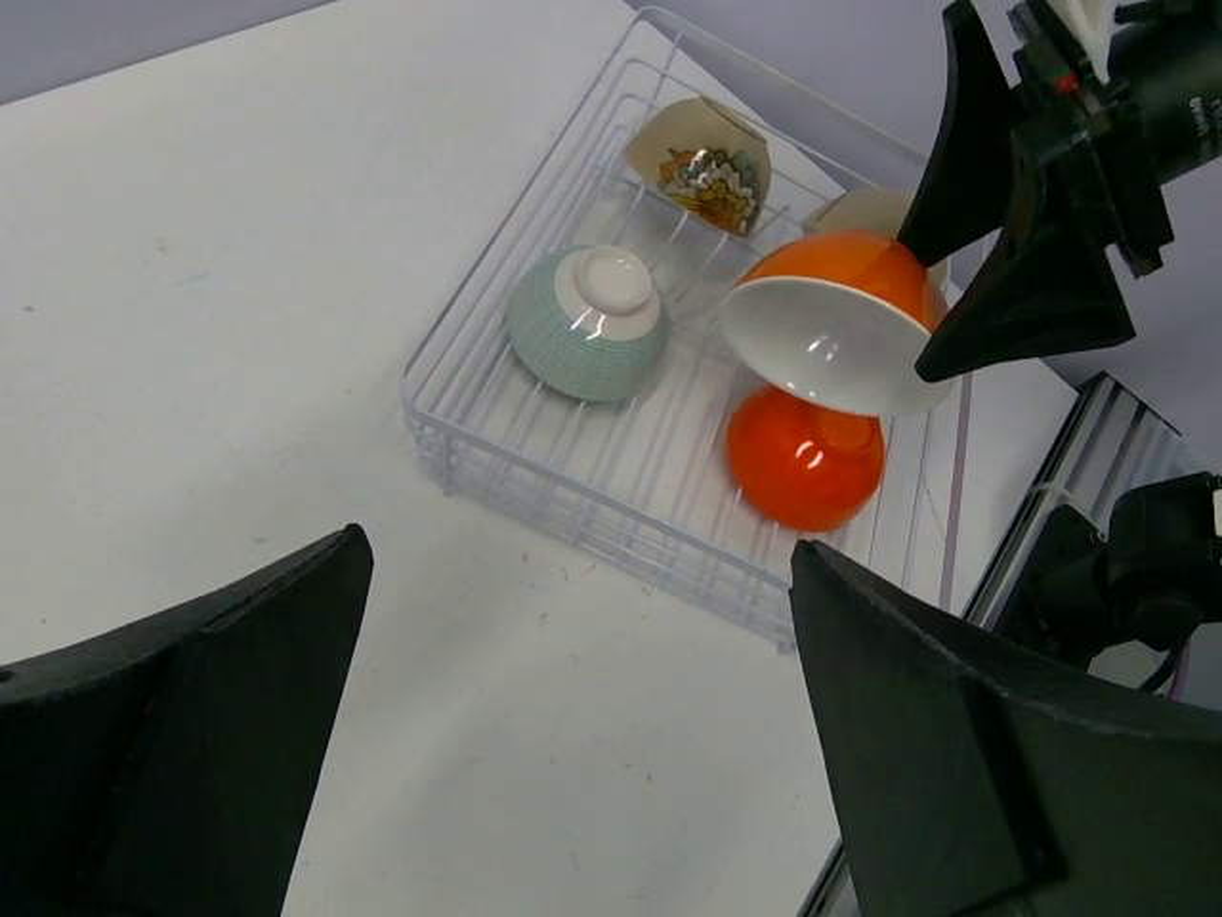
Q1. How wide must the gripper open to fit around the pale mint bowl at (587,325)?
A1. That'd be about 10.3 centimeters.

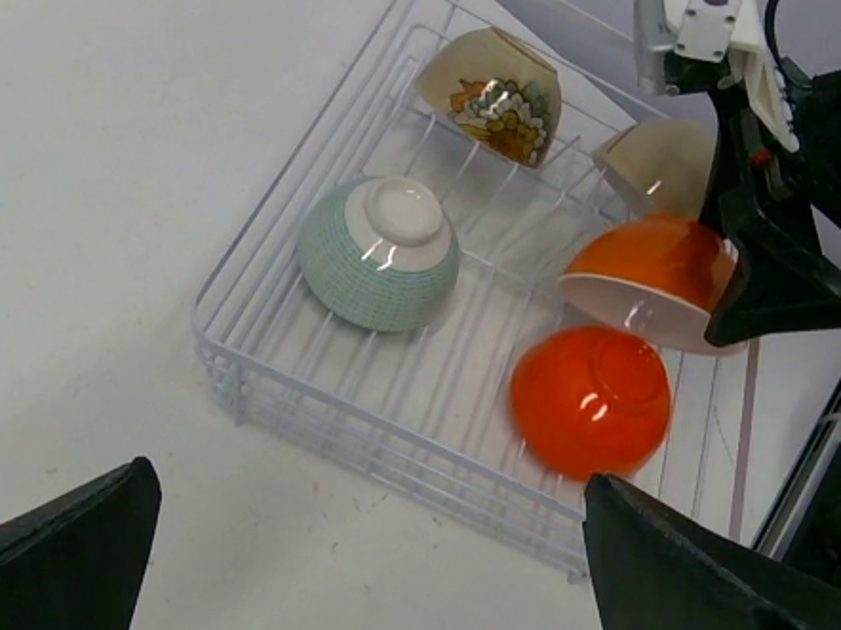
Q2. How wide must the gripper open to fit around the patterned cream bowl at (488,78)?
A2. That'd be about 9.7 centimeters.

